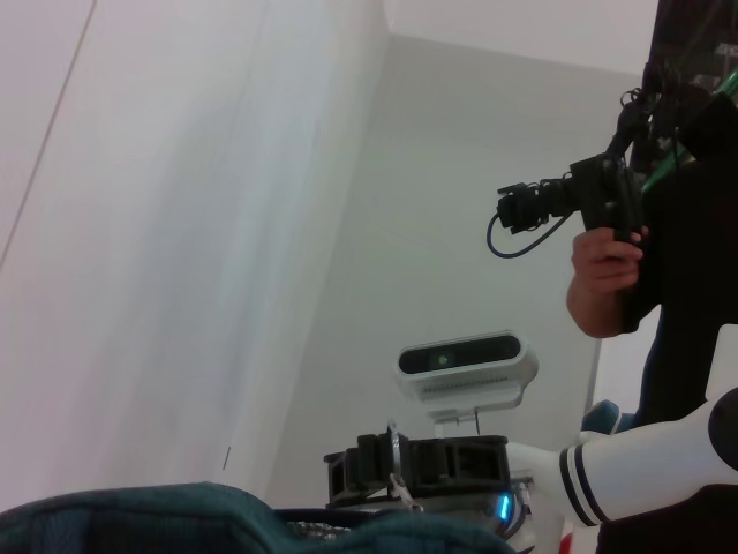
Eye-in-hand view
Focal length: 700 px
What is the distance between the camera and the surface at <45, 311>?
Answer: 646 millimetres
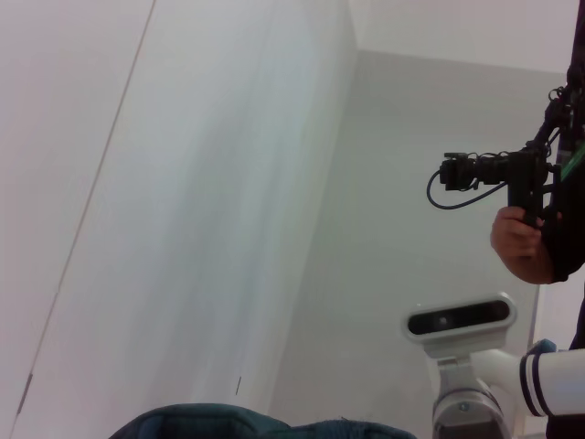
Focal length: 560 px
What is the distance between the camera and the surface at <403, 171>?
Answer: 1673 millimetres
